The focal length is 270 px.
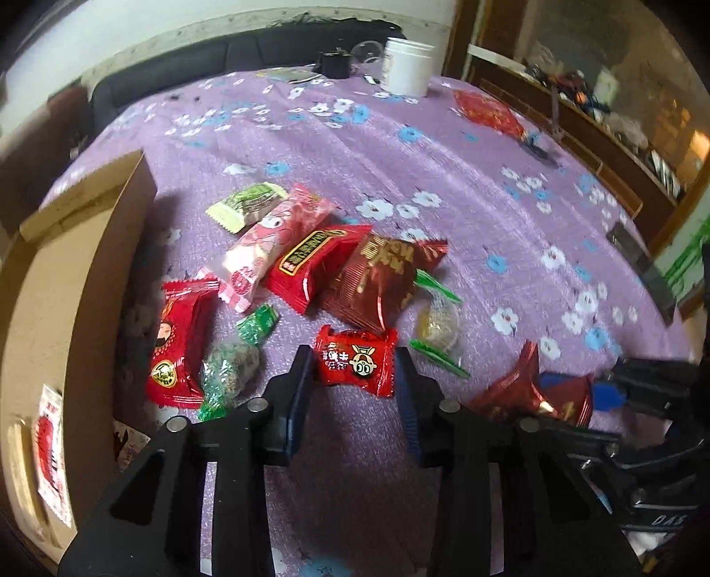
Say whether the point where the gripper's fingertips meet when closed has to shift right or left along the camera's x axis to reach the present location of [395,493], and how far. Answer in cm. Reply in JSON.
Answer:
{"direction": "right", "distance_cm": 1.9}

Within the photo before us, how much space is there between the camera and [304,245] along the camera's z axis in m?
0.15

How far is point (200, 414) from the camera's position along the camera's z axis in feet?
0.32

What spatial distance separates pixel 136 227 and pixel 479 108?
50.9 centimetres

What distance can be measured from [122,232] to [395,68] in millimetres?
451

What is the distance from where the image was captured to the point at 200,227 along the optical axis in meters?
0.17

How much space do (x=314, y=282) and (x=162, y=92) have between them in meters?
1.47

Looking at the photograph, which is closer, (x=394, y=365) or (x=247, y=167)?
(x=394, y=365)

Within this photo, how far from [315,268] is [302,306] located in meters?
0.02

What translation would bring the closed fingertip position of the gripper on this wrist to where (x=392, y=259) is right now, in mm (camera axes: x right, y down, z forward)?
(20, -50, 2)

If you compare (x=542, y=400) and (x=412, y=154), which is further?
(x=412, y=154)

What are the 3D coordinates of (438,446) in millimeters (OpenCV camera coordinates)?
(25, 44, 66)

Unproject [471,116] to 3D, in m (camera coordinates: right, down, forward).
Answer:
(0.188, -0.276, 0.338)

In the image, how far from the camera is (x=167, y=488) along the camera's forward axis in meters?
0.04

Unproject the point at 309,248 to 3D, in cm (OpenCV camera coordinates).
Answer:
(-2.3, -2.3, 14.5)

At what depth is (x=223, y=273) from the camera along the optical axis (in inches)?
5.51

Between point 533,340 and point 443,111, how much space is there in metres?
0.38

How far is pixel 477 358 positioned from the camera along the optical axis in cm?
13.7

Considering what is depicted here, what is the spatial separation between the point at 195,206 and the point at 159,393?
14.5 centimetres

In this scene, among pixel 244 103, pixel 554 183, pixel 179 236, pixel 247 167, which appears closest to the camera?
pixel 179 236

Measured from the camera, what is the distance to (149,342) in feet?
0.40

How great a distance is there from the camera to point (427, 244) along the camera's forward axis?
143 millimetres

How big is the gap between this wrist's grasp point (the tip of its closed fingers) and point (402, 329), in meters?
0.03

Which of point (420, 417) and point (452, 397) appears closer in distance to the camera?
point (420, 417)

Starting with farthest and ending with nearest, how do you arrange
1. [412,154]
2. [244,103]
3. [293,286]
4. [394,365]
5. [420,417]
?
[244,103]
[412,154]
[293,286]
[394,365]
[420,417]

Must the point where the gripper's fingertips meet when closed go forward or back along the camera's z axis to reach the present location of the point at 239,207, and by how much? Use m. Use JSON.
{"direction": "forward", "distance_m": 0.026}

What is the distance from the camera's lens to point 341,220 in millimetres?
185
